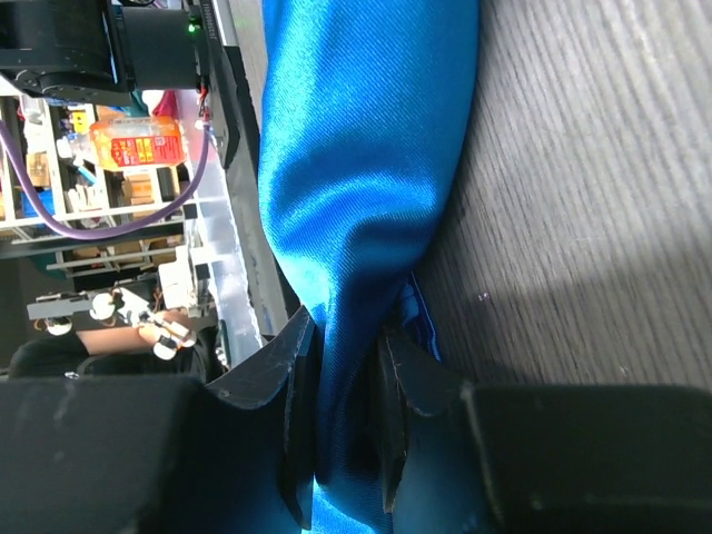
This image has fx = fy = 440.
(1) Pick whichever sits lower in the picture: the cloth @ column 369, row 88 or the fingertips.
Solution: the fingertips
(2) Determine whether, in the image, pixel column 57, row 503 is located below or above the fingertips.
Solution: below
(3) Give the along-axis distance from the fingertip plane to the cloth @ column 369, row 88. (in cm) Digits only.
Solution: 1.2
